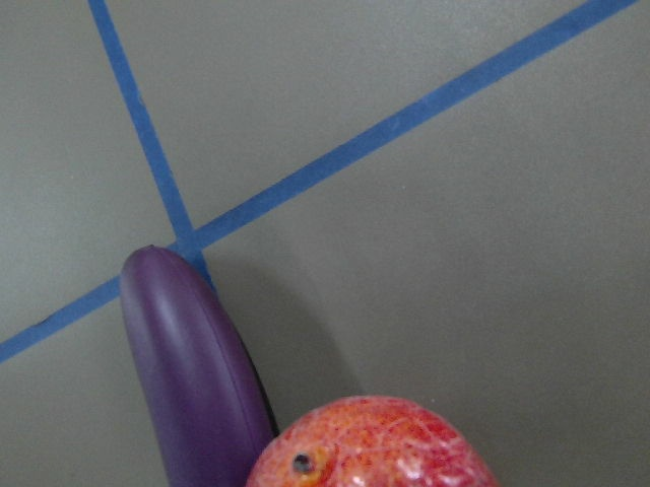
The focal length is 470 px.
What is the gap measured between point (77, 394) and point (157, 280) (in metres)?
0.095

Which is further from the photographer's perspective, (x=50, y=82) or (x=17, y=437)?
(x=50, y=82)

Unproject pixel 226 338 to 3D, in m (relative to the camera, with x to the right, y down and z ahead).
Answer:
(-0.038, 0.037, 0.179)

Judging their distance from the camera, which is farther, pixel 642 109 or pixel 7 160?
pixel 7 160

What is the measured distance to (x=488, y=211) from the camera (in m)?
0.181

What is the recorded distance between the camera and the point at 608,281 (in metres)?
0.164

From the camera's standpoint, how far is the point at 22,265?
256 mm

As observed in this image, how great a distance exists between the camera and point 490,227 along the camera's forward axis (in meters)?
0.180

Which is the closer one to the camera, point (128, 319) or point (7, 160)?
point (128, 319)

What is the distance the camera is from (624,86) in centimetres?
17.1

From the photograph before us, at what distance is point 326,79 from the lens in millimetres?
211

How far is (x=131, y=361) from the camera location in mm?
225

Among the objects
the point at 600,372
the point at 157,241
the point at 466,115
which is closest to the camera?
the point at 600,372

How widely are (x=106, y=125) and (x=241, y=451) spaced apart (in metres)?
0.183

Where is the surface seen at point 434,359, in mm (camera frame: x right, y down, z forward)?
(42, 45, 180)

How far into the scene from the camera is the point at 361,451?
0.416ft

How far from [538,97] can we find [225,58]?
0.145 m

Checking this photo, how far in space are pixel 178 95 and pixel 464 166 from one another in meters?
0.146

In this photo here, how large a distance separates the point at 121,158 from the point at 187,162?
1.62 inches

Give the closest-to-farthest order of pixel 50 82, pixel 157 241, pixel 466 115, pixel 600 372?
pixel 600 372
pixel 466 115
pixel 157 241
pixel 50 82

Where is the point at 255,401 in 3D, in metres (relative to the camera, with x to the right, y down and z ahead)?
(-0.026, 0.059, 0.174)

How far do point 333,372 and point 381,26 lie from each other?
0.150 metres

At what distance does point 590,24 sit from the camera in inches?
6.96
